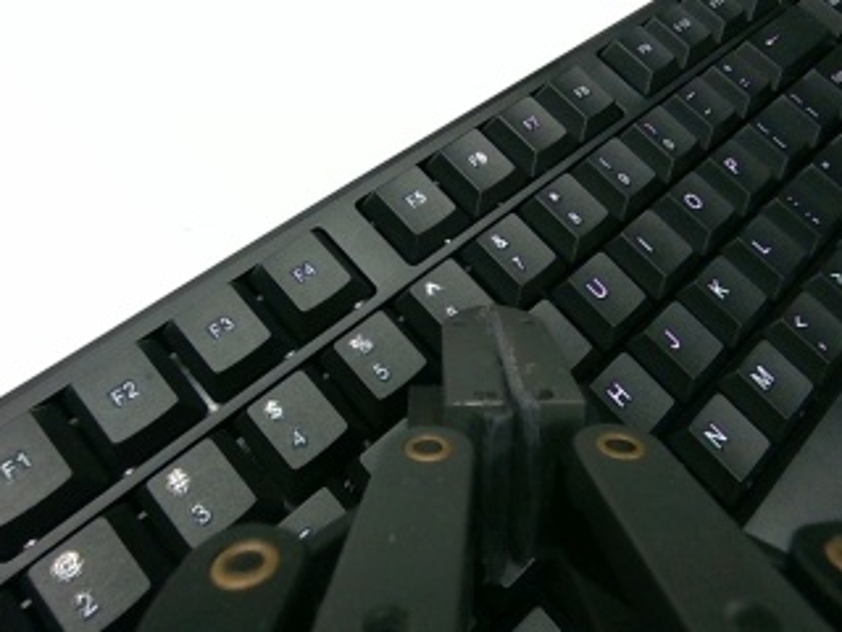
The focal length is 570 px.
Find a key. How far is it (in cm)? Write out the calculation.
Position in the image: (311, 288)
Edge pixels: (280, 251), (336, 317)
Apparent size = √((336 − 280)² + (317 − 251)²) = 87 px
True size ≈ 1.7 cm
Depth = focal length × true size ÷ apparent size = 570 × 1.7 ÷ 87 = 11.1 cm
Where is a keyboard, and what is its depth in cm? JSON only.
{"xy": [785, 169], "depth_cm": 14.9}
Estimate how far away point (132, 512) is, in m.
0.093
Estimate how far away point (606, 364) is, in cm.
11.8
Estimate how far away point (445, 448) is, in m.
0.070
